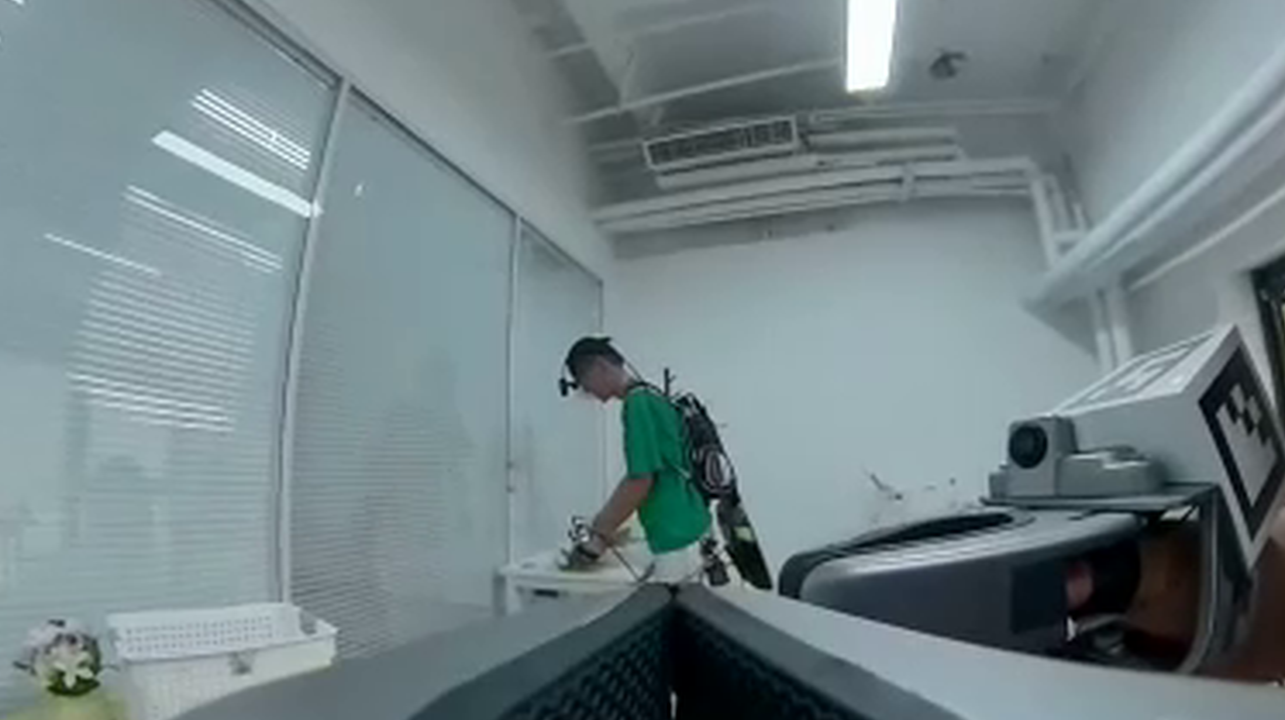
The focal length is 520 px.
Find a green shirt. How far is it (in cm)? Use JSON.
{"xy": [673, 515], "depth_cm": 186.9}
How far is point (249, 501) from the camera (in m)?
1.04
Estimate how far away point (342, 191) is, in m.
1.41
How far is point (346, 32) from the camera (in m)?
1.38
